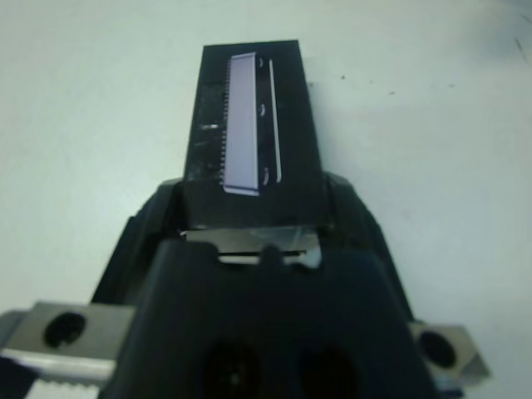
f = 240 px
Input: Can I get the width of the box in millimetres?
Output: 55 mm
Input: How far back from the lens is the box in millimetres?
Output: 97 mm
